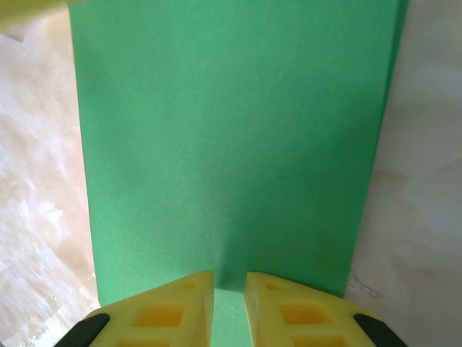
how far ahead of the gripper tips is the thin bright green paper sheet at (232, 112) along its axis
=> 0.2 inches
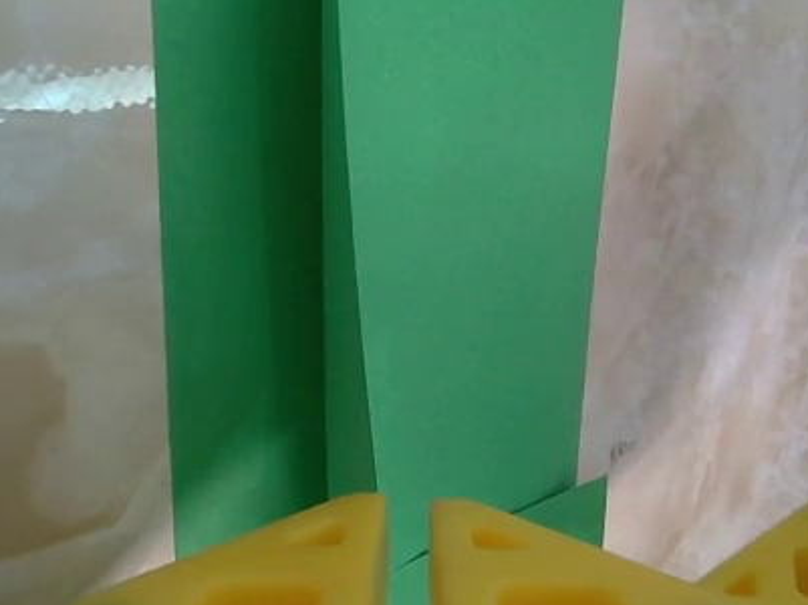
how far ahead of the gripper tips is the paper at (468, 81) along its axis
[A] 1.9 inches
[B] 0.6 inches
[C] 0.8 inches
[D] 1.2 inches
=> [A]
